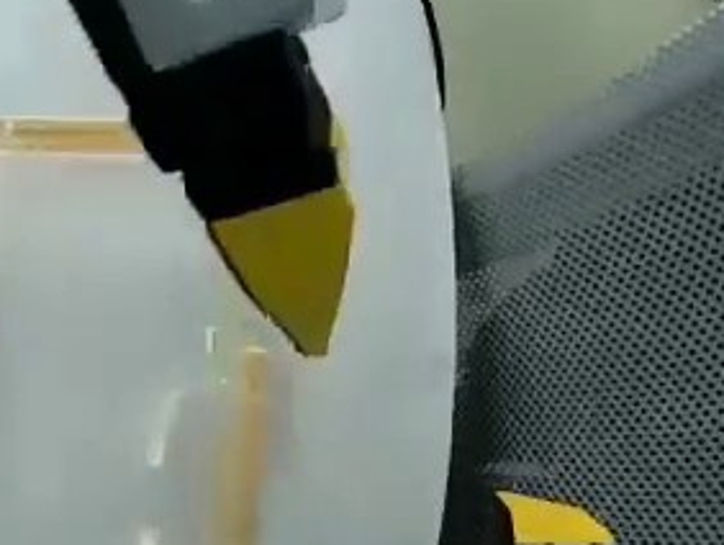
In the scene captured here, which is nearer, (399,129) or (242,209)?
(242,209)

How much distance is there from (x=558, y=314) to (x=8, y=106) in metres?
0.264

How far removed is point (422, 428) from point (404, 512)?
3.4 centimetres

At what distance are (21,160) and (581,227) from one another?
24.1 cm

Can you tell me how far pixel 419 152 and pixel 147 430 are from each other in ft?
0.546

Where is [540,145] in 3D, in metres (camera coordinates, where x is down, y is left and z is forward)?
(-0.048, -0.075, 0.209)

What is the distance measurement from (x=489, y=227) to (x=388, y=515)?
129 millimetres

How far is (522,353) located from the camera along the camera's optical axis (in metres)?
0.230

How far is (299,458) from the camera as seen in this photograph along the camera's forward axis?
199mm

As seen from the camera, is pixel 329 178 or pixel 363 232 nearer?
pixel 329 178

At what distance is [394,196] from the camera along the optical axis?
23.7 cm

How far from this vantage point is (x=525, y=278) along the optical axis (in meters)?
0.232

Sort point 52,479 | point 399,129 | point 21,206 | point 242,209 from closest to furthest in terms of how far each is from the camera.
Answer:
point 242,209 < point 52,479 < point 21,206 < point 399,129

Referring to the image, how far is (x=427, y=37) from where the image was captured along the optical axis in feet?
0.885

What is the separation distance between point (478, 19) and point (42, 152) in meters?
1.434

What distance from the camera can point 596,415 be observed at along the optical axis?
19.4 cm

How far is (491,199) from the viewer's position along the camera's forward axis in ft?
0.783

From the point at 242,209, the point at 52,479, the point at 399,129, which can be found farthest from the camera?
the point at 399,129

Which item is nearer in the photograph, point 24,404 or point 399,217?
point 24,404

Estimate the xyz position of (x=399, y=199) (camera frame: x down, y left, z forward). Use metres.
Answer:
(-0.031, -0.017, 0.237)

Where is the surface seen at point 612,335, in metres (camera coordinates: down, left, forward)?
(0.024, -0.098, 0.191)

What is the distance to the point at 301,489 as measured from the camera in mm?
196

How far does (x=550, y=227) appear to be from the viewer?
21.7cm
